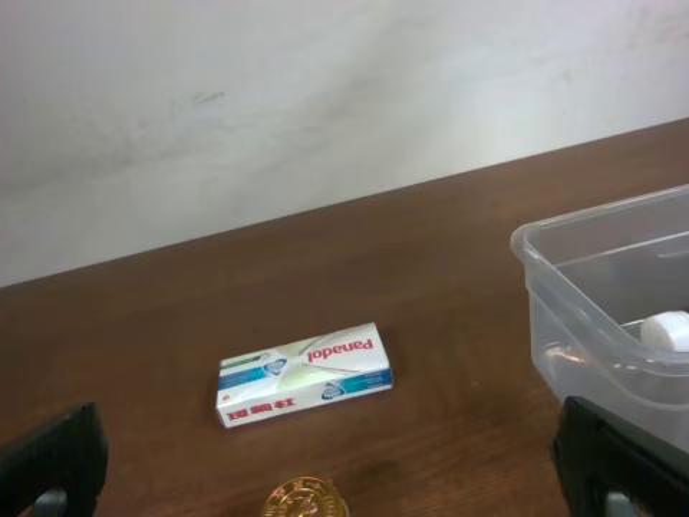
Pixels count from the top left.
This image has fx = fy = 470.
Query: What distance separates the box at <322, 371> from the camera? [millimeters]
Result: 326 mm.
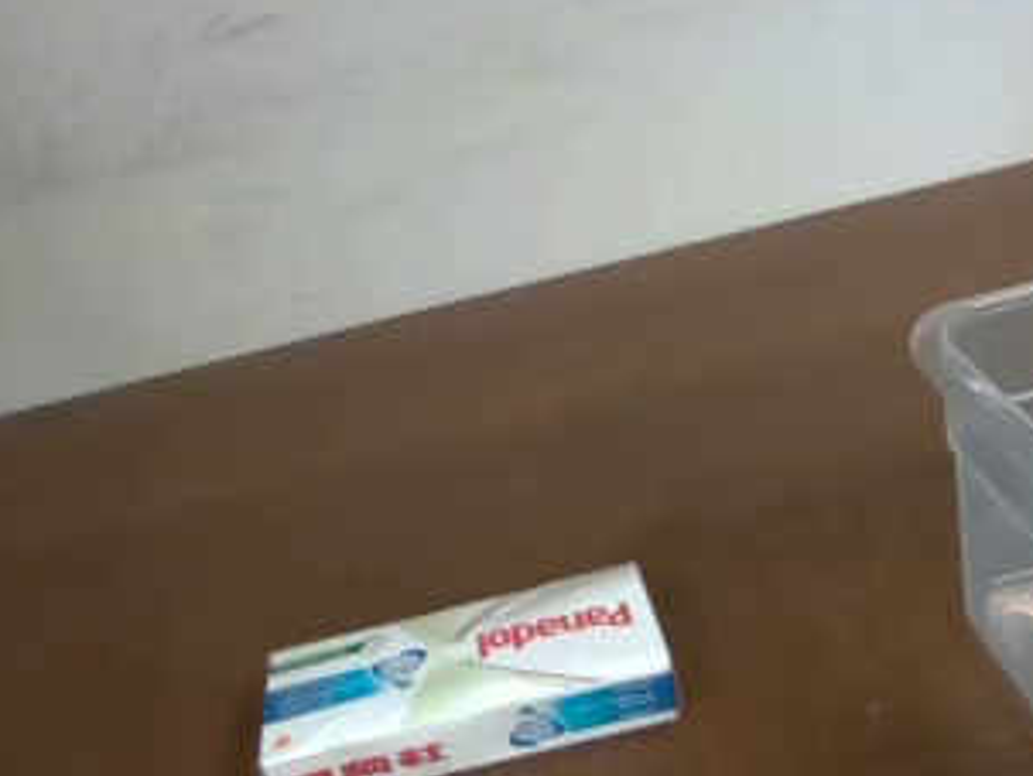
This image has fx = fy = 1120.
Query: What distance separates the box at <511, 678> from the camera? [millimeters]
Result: 326 mm.
